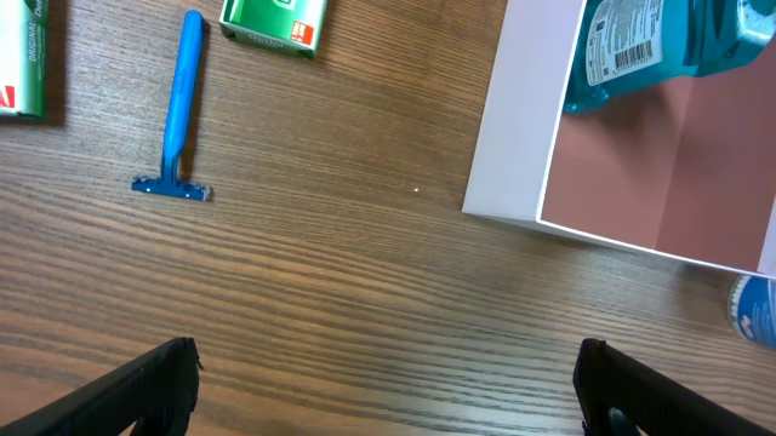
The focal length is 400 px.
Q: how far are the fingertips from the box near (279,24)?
roughly 8.3 in
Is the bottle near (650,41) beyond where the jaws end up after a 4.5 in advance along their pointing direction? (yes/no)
yes
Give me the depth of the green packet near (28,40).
roughly 8.2 in
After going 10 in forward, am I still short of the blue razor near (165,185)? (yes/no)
no
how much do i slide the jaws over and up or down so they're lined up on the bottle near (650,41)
right 5.9 in, then up 2.6 in
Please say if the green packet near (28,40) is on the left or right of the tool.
left
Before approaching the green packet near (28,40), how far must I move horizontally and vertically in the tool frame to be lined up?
left 7.5 in, then up 2.6 in
